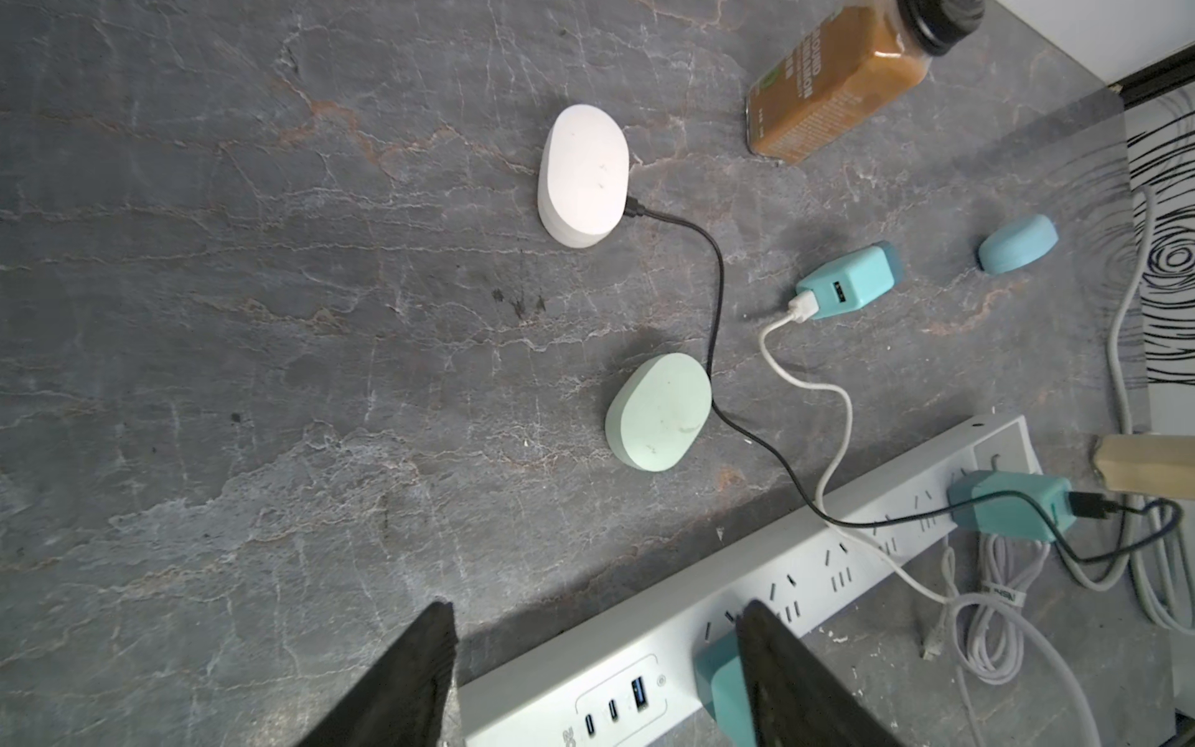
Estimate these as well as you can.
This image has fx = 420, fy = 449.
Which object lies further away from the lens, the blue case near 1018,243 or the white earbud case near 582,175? blue case
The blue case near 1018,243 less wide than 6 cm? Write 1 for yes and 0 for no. 1
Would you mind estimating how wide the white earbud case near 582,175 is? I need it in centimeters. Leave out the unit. 4
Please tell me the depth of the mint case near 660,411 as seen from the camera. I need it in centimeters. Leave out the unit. 20
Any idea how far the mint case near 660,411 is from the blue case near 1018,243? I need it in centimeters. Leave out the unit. 36
